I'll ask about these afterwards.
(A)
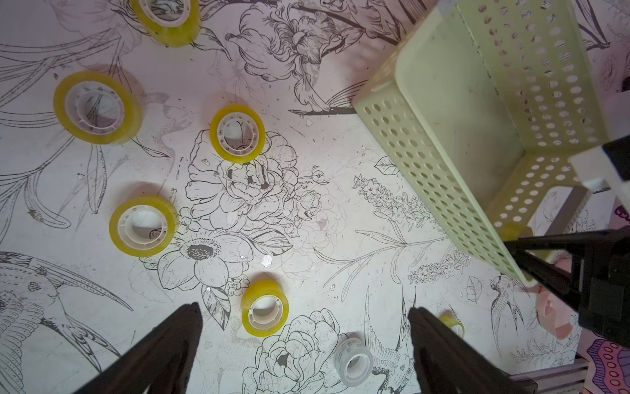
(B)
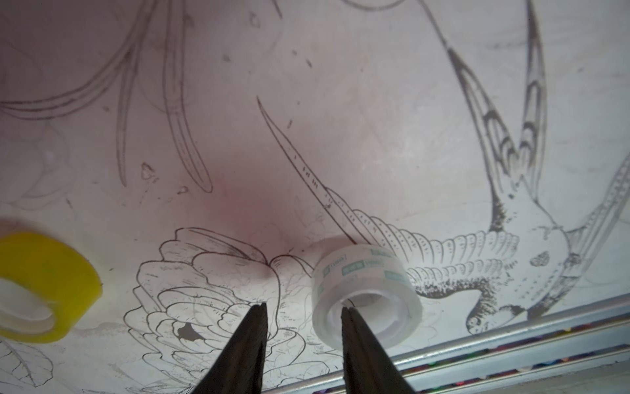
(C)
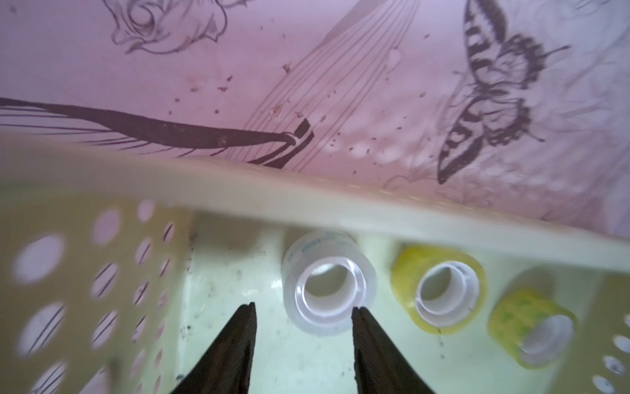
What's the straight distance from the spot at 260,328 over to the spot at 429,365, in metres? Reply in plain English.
About 0.117 meters apart.

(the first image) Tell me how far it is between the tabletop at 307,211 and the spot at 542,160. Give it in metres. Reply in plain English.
Around 0.346 meters, point to point.

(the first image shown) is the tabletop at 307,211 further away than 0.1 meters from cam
yes

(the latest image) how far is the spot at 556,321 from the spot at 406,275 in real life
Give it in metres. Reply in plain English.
They're about 0.103 meters apart.

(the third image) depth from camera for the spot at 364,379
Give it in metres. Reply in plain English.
Close to 0.080 meters.

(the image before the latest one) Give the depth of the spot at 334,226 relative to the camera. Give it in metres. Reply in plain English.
The spot at 334,226 sits about 0.095 meters away.

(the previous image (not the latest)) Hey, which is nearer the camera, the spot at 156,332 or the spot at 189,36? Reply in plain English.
Pretty sure it's the spot at 189,36.

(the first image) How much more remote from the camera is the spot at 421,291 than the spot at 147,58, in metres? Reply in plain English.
Just about 0.123 meters.

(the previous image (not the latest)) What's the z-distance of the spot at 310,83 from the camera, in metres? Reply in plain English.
0.070 meters from the camera.

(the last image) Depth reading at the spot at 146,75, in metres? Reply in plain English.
Estimated at 0.093 meters.

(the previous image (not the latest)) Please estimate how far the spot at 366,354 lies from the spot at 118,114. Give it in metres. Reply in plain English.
Just about 0.110 meters.

